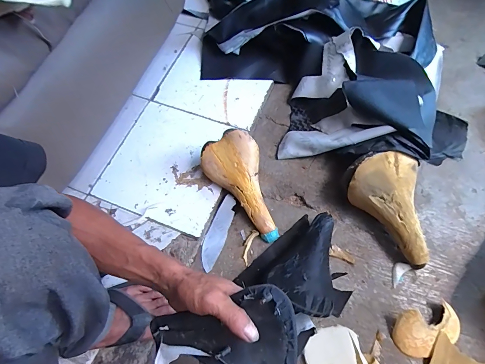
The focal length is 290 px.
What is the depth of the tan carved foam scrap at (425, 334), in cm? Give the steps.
Opposite edges: (392, 329), (460, 329)
True size ≈ 12.2 cm
Apparent size = 460 - 392 = 68 px
Depth = focal length * true size / apparent size = 290 * 12.2 / 68 = 52.0 cm
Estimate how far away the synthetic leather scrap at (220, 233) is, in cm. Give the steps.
Opposite edges: (233, 197), (203, 267)
True size ≈ 17.1 cm
Apparent size = sqrt((233 - 203)^2 + (267 - 197)^2) = 76 px
Depth = focal length * true size / apparent size = 290 * 17.1 / 76 = 65.2 cm
